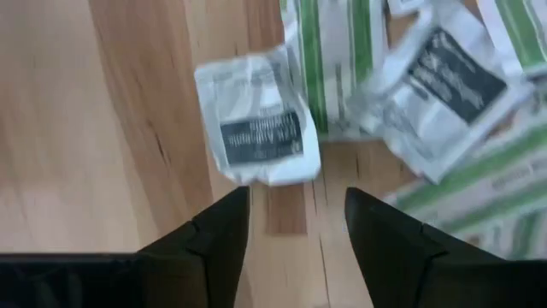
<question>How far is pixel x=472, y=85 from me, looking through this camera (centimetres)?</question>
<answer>10.6 cm</answer>
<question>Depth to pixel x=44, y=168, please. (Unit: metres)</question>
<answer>0.144 m</answer>
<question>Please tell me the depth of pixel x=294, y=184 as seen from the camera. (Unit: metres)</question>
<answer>0.128 m</answer>
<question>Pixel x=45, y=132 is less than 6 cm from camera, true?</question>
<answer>no</answer>
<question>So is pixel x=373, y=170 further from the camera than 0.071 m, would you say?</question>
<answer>yes</answer>
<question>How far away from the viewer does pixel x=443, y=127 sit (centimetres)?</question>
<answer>11.1 cm</answer>
